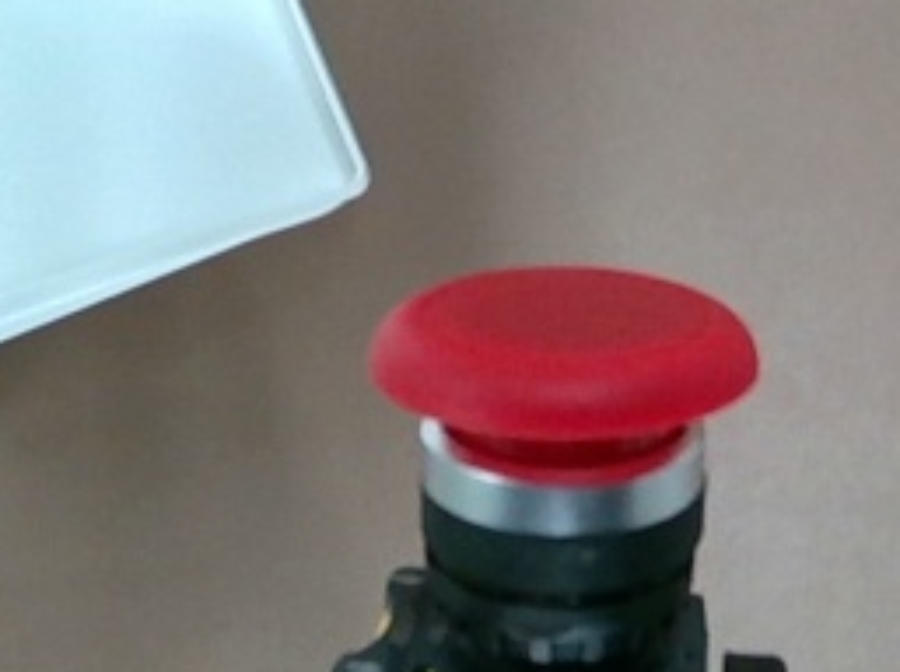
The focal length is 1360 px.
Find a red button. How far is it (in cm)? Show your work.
Location: (565, 372)
Endpoints: (372, 374), (754, 374)
Span in the image = 754 - 372 = 382 px
Physical span ~ 3.8 cm
Depth = focal length * physical span / span in the image = 1360 * 3.8 / 382 = 13.5 cm
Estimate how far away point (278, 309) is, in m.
0.43
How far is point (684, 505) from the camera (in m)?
0.14
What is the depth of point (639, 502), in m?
0.13
